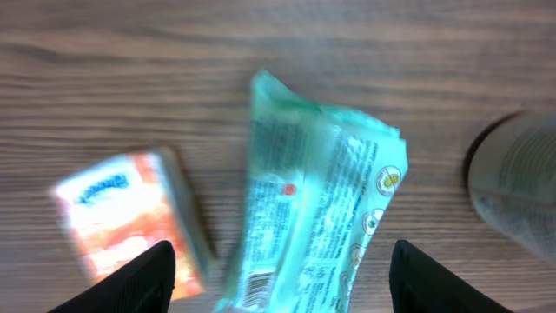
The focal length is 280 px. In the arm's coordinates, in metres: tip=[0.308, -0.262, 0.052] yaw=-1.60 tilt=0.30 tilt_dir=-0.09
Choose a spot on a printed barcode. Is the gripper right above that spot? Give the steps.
Printed barcode: pixel (259, 282)
Spot straight below the gripper: (275, 218)
Gap right in the picture ≈ -0.008 m
Gap up in the picture ≈ -0.034 m
Picture right, in the arm's axes = (cos(yaw), sin(yaw)) = (cos(-1.60), sin(-1.60)) = (-0.029, -1.000)
Picture up, in the arm's axes = (-sin(yaw), cos(yaw)) = (1.000, -0.029)
Move = gap right × picture right + gap up × picture up = -0.008 × (-0.029, -1.000) + (-0.034) × (1.000, -0.029) = (-0.034, 0.009) m
Goal = tip + move = (0.308, -0.262) + (-0.034, 0.009) = (0.274, -0.253) m
Length of the move = √((-0.034)² + 0.009²) = 0.035 m
Lined up (within 0.02 m)? 0.035 ≥ 0.02, so no
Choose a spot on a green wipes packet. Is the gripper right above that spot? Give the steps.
Green wipes packet: pixel (328, 156)
Spot straight below the gripper: (275, 218)
Gap right in the picture ≈ 0.022 m
Gap up in the picture ≈ 0.031 m
Picture right, in the arm's axes = (cos(yaw), sin(yaw)) = (cos(-1.60), sin(-1.60)) = (-0.029, -1.000)
Picture up, in the arm's axes = (-sin(yaw), cos(yaw)) = (1.000, -0.029)
Move = gap right × picture right + gap up × picture up = 0.022 × (-0.029, -1.000) + 0.031 × (1.000, -0.029) = (0.030, -0.023) m
Goal = tip + move = (0.308, -0.262) + (0.030, -0.023) = (0.338, -0.285) m
Length of the move = √(0.030² + (-0.023)²) = 0.038 m
Lined up (within 0.02 m)? 0.038 ≥ 0.02, so no
